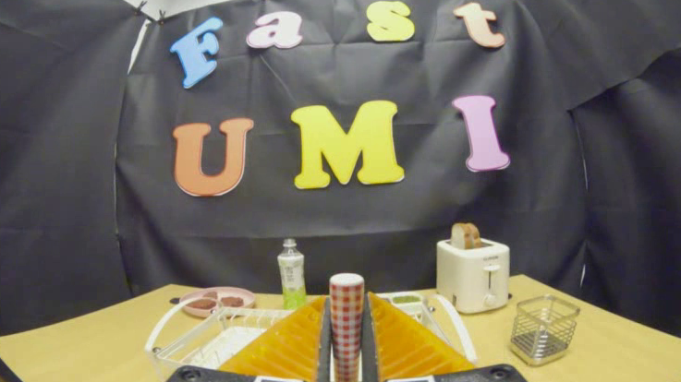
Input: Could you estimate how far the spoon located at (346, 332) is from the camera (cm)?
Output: 10.8
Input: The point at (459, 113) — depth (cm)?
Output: 95.9
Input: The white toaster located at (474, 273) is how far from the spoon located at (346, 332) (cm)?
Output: 54.8
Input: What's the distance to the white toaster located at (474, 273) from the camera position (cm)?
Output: 56.0
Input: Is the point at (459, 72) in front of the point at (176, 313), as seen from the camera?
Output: no
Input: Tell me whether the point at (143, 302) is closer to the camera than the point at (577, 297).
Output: yes
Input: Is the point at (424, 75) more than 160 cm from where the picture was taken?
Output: no
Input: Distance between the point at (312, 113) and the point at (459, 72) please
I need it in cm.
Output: 58.2
